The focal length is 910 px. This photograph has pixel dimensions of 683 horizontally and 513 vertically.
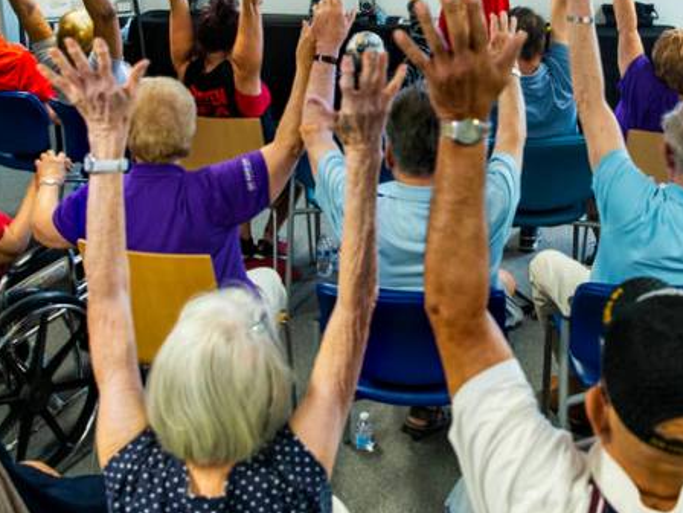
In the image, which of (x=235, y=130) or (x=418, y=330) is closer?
(x=418, y=330)

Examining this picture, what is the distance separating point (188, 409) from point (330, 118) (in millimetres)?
1314

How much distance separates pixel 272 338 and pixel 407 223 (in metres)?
1.16

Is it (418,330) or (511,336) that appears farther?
(511,336)

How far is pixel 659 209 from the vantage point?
2481mm

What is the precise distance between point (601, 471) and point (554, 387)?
2294mm

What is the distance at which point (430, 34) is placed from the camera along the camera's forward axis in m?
1.37

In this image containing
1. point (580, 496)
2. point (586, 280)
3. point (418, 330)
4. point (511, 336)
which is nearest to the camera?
point (580, 496)

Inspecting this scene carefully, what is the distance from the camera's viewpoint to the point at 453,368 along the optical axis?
139cm

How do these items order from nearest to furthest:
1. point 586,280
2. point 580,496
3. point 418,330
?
point 580,496 → point 418,330 → point 586,280

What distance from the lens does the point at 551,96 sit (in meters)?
4.05

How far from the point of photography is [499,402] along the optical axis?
1309 millimetres

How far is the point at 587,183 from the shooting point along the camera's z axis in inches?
152

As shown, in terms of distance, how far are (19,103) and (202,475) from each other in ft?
12.7

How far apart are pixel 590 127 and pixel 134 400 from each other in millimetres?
1574

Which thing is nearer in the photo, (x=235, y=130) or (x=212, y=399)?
(x=212, y=399)

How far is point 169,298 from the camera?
2.68 m

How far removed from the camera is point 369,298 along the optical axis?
1.71 meters

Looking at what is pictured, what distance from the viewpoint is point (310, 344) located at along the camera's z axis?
12.9 ft

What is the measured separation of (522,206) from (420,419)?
3.80ft

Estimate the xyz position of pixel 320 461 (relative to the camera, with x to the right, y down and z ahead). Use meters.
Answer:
(-0.03, 0.32, 1.48)

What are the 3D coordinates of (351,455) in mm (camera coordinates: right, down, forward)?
(42, 672, 3164)

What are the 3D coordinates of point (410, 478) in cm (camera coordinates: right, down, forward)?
(23, 72, 303)
